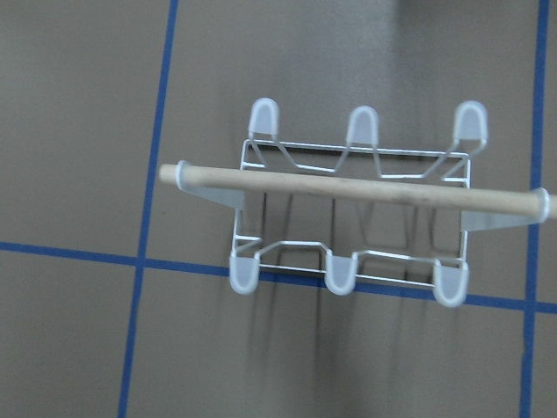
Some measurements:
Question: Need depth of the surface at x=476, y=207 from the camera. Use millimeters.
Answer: Maybe 240 mm.

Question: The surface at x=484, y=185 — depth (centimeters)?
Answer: 40.0 cm from the camera.

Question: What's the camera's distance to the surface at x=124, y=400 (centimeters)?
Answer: The camera is 44.0 cm from the surface at x=124, y=400.

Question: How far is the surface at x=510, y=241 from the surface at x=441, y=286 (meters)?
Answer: Roughly 0.188 m.

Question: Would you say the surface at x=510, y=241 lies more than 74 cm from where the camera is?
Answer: no

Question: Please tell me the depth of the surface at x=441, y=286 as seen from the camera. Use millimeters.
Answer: It's 252 mm away.

